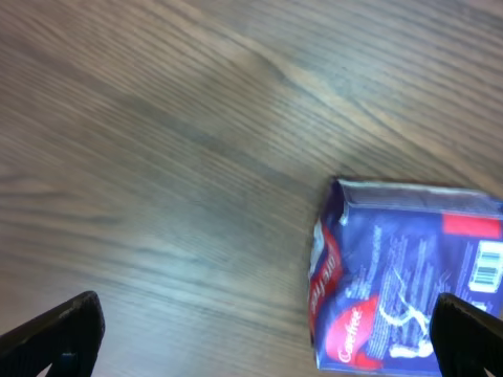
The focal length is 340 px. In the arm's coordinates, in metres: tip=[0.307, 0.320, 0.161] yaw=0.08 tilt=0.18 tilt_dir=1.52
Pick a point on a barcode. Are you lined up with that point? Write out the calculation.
Barcode: pixel (493, 250)
Going straight down, the gripper lands at: (260, 178)
Gap right in the image ≈ 0.143 m
Gap up in the image ≈ -0.032 m
Image right, in the arm's axes = (cos(yaw), sin(yaw)) = (cos(0.08), sin(0.08)) = (0.997, 0.080)
Image up, in the arm's axes = (-sin(yaw), cos(yaw)) = (-0.080, 0.997)
Move = gap right × image right + gap up × image up = 0.143 × (0.997, 0.080) + (-0.032) × (-0.080, 0.997) = (0.145, -0.020) m
Goal = tip + move = (0.307, 0.320) + (0.145, -0.020) = (0.452, 0.300) m
Distance to move = √(0.145² + (-0.020)²) = 0.146 m
Lined up (within 0.02 m)? 0.146 ≥ 0.02, so no
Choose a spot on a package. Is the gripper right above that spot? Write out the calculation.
Package: pixel (416, 241)
Going straight down, the gripper lands at: (260, 178)
Gap right in the image ≈ 0.094 m
Gap up in the image ≈ -0.025 m
Image right, in the arm's axes = (cos(yaw), sin(yaw)) = (cos(0.08), sin(0.08)) = (0.997, 0.080)
Image up, in the arm's axes = (-sin(yaw), cos(yaw)) = (-0.080, 0.997)
Move = gap right × image right + gap up × image up = 0.094 × (0.997, 0.080) + (-0.025) × (-0.080, 0.997) = (0.096, -0.017) m
Goal = tip + move = (0.307, 0.320) + (0.096, -0.017) = (0.403, 0.303) m
Distance to move = √(0.096² + (-0.017)²) = 0.097 m
Lined up (within 0.02 m)? 0.097 ≥ 0.02, so no
